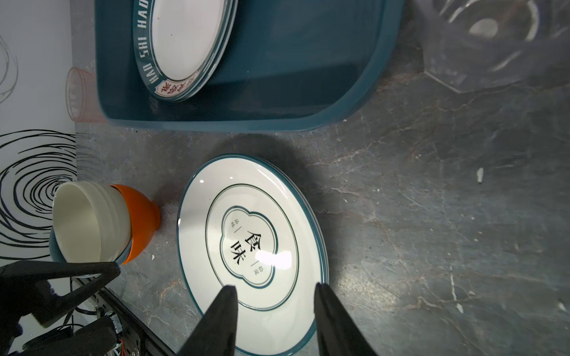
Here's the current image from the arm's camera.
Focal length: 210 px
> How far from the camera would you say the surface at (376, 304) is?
18.3 centimeters.
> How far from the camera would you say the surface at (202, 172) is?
23.9 centimeters.
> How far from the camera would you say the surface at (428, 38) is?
15.3 centimeters.
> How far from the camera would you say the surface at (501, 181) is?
14.2 centimeters.
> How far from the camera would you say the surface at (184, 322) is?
32.2 centimeters.
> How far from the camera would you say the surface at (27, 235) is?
50.5 centimeters.
